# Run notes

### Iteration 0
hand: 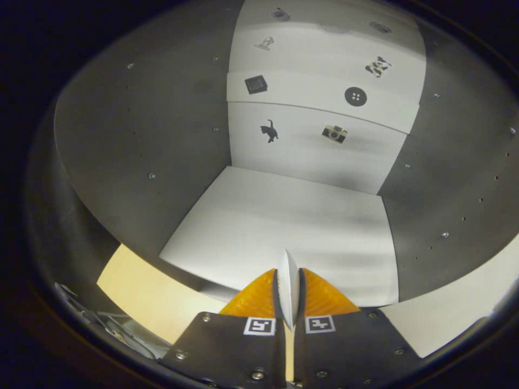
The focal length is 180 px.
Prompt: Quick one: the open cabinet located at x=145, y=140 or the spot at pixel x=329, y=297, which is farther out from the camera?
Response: It would be the open cabinet located at x=145, y=140.

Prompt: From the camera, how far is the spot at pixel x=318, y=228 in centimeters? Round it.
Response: Estimated at 23 centimetres.


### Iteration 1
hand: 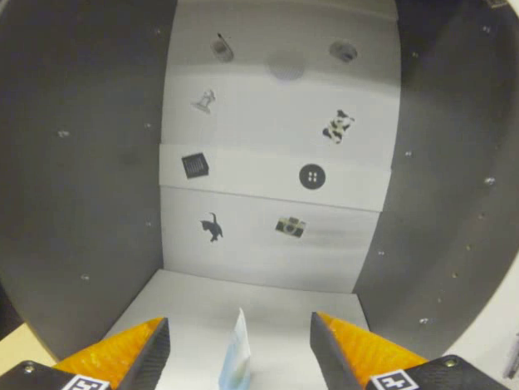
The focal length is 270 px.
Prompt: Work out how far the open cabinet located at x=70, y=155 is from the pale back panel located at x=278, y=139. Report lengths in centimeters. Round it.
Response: It comes to 28 centimetres.

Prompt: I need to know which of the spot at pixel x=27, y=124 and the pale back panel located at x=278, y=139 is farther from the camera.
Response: The pale back panel located at x=278, y=139 is further.

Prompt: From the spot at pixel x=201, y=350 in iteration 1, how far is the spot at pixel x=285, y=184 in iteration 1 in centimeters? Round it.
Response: About 28 centimetres.


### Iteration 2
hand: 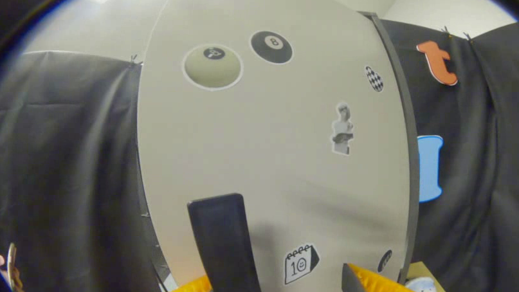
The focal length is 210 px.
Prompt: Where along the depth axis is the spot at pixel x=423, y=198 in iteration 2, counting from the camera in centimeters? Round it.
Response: Its depth is about 70 centimetres.

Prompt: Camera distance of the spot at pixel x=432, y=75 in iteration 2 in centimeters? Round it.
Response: I'd estimate 66 centimetres.

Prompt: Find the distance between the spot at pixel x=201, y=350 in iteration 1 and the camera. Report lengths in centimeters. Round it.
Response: Roughly 24 centimetres.

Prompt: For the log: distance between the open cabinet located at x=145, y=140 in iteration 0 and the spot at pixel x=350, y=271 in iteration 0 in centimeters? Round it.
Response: Around 29 centimetres, point to point.

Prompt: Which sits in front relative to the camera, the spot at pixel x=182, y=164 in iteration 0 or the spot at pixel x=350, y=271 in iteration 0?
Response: The spot at pixel x=350, y=271 in iteration 0 is nearer.

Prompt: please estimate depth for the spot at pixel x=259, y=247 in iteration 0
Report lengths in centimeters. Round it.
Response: Approximately 21 centimetres.

